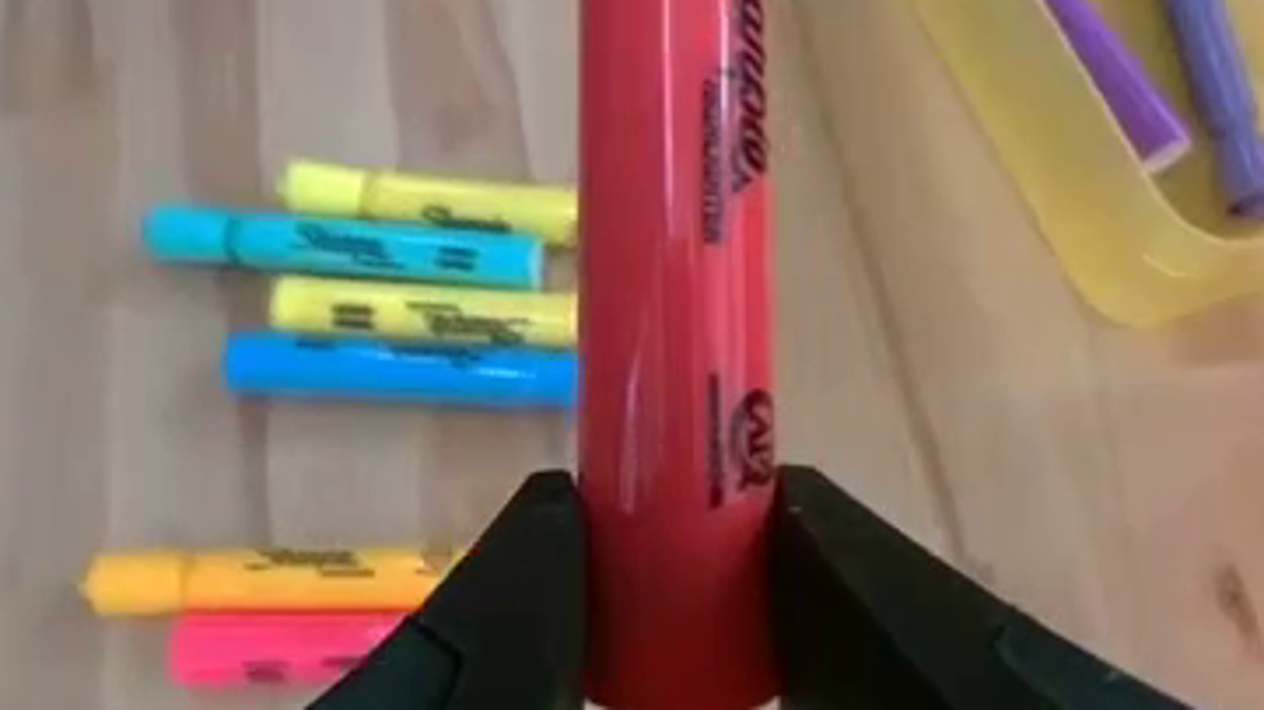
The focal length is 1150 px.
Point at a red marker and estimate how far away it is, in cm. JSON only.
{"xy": [674, 410], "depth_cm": 10.2}
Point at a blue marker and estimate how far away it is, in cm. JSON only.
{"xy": [197, 236], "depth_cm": 34.5}
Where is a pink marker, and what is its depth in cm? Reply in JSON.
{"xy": [236, 648], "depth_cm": 29.3}
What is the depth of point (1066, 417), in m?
0.331
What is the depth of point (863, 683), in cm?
7.7
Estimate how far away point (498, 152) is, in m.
0.373
